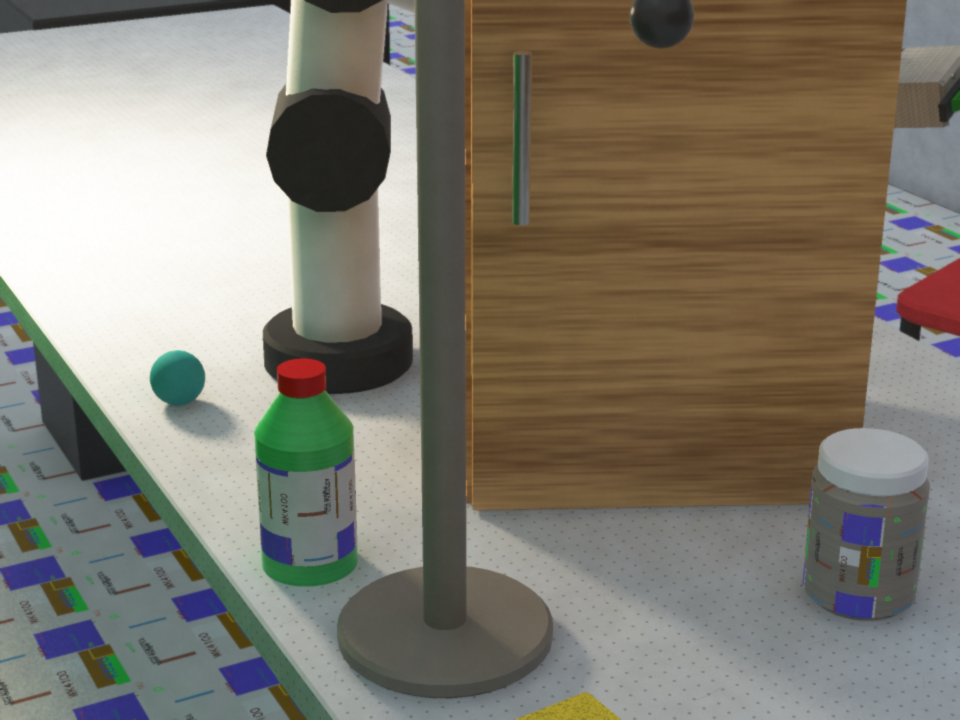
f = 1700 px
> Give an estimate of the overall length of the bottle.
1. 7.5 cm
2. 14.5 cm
2. 14.5 cm
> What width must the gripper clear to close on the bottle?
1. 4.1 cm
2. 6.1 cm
2. 6.1 cm
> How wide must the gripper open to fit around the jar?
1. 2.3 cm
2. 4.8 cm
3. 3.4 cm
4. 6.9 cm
4. 6.9 cm
